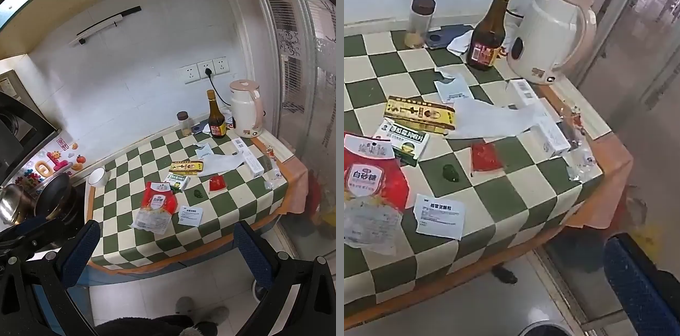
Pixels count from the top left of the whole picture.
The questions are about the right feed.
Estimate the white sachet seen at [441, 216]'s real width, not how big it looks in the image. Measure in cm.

9 centimetres

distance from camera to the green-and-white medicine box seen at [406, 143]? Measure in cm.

59 centimetres

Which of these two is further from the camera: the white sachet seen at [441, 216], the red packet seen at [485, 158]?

the red packet

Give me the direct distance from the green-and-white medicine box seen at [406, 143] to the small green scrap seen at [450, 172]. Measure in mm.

97 millimetres

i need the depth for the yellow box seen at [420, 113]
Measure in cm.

66 centimetres

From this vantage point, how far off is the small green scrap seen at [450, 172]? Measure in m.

0.59 metres

